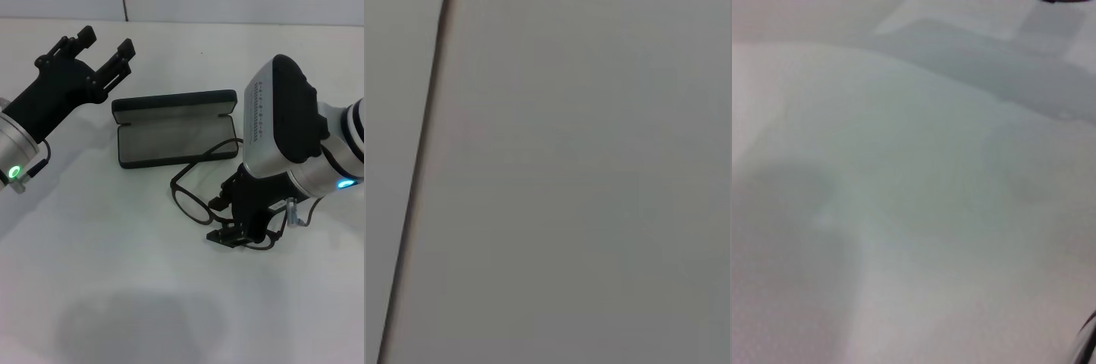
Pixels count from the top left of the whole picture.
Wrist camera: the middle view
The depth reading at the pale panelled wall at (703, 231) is 0.46 meters.
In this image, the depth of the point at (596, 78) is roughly 0.43 meters.
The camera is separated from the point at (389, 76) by 0.38 meters.
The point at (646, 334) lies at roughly 0.44 meters from the camera.
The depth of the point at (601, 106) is 0.43 meters.
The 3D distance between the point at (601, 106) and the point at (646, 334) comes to 0.12 meters.
